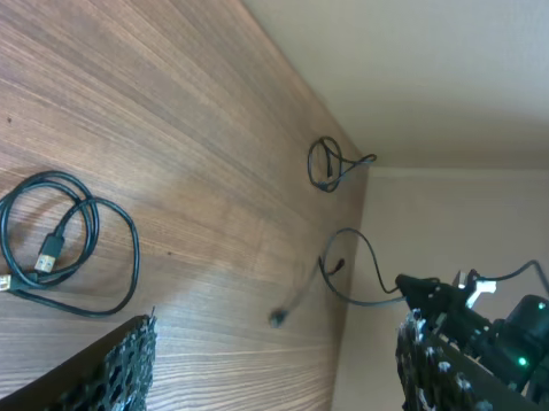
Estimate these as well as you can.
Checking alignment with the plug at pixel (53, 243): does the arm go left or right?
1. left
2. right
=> 1
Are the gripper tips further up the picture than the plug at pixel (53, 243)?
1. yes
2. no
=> 2
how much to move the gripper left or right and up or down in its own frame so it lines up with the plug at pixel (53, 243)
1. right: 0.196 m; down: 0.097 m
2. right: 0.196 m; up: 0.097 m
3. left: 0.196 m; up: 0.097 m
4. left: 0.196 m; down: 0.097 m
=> 4
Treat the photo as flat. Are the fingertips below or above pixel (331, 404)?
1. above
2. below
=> 1
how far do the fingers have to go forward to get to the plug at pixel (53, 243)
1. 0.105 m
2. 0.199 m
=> 2
